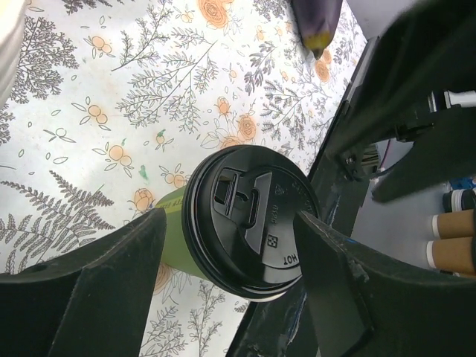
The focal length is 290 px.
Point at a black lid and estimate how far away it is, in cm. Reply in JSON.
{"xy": [245, 193], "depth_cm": 15.9}
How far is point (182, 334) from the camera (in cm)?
24.8
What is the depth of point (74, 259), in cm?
8.1
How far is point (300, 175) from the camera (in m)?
0.187
